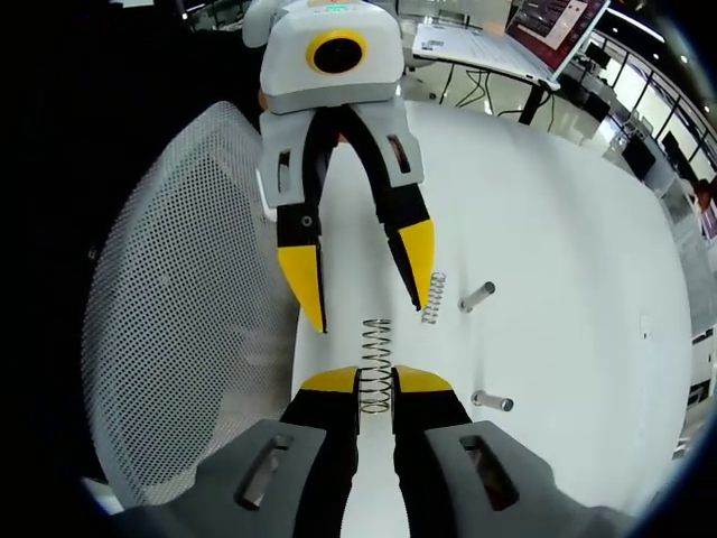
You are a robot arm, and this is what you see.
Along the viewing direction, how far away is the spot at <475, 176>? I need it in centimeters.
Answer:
about 30.9 cm
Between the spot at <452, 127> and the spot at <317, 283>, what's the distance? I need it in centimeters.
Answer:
about 40.1 cm
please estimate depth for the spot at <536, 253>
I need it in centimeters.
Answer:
about 25.6 cm
